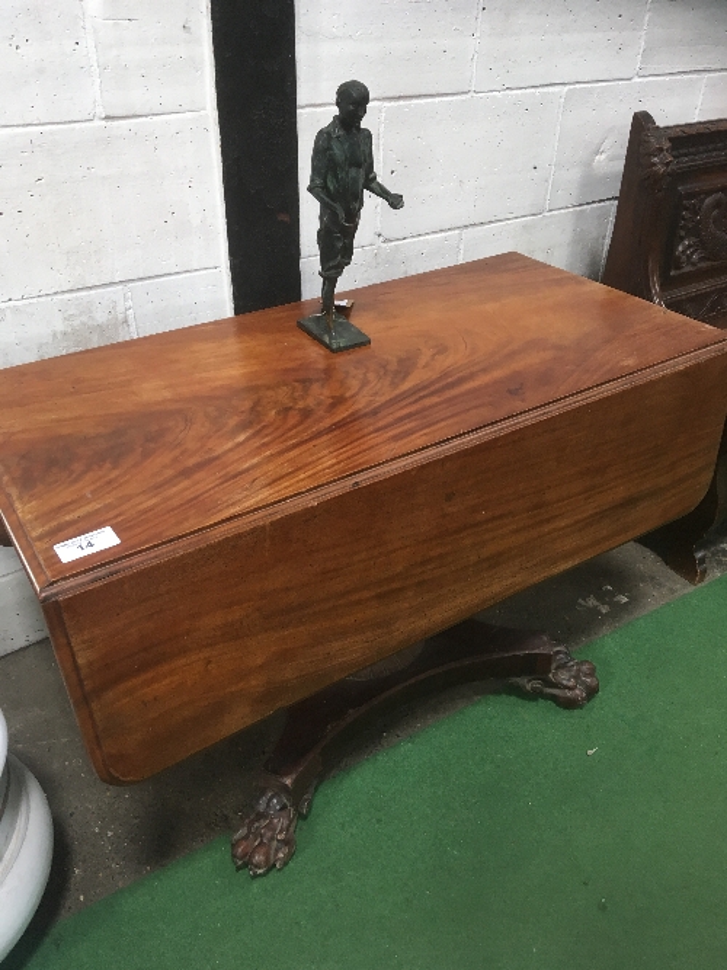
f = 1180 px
### how big is the statue square base seen at (336, 335) lengthwise
(in m)
0.12 metres

### how big is the bronze figurine seen at (342, 207) lengthwise
(in m)
0.41 metres

### how big is the white paper label seen at (86, 544) lengthwise
(in m)
0.08 metres

### Is the bronze figurine seen at (342, 207)'s width under 0.06 metres?
no

### Next: the white paper label seen at (86, 544) or the statue square base seen at (336, 335), which is closer to the camera?
the white paper label

### What would you say the width of the carved claw foot seen at (563, 681) is? (in m)
0.11 metres

### I want to know how far the carved claw foot seen at (563, 681) is from the camera. (in m)
2.18 metres

### What distance separates the bronze figurine seen at (342, 207) from the camera? (in m)
1.81 metres

